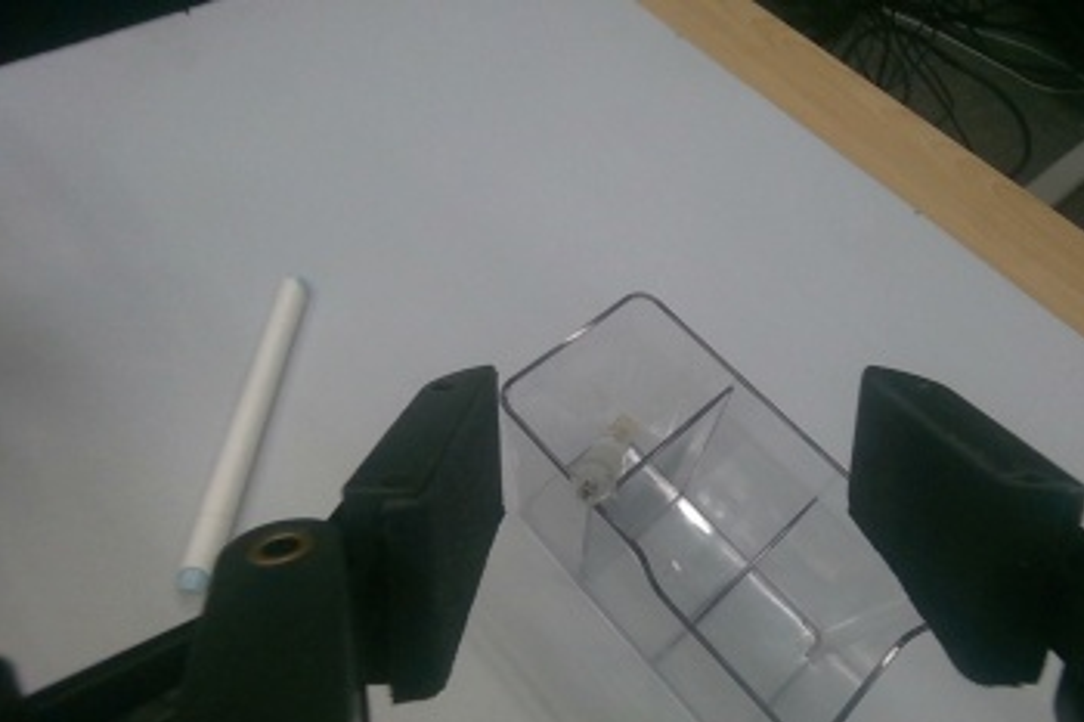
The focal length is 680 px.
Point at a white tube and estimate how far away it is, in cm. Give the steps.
Position in the image: (227, 484)
Edges: (191, 590), (298, 280)
Size in the image = sqrt((298 - 191)^2 + (590 - 280)^2) = 328 px
Actual size: about 14.5 cm
Depth = focal length * actual size / size in the image = 680 * 14.5 / 328 = 30.1 cm
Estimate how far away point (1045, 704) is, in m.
0.262
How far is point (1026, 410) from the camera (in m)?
0.330
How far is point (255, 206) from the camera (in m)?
0.355
